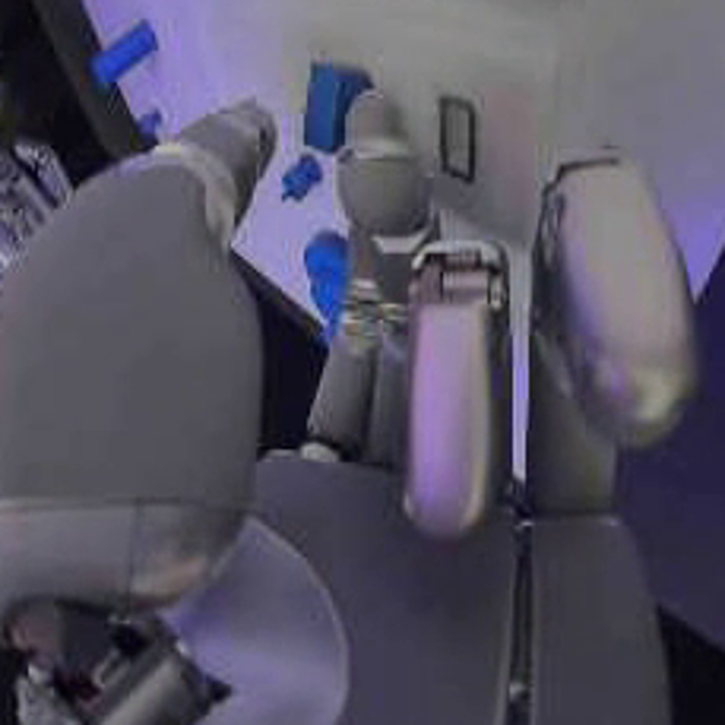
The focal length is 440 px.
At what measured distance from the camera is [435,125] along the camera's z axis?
122 millimetres

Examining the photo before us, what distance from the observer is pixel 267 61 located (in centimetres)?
15.8

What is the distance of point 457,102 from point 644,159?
0.053 meters

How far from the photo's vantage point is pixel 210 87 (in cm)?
20.3

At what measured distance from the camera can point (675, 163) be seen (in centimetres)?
8.6

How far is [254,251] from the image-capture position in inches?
13.87

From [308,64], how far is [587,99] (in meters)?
0.101

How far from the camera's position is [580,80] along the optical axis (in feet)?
0.288

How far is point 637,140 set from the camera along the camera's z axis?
0.089 meters

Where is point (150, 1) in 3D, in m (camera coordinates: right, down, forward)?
(-0.121, -0.162, 0.187)

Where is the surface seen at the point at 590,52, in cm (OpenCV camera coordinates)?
(5.6, -5.3, 8.2)

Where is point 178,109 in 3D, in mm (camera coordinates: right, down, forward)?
(-123, -133, 247)

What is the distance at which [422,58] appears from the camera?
11.0cm

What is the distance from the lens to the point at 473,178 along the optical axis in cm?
12.7
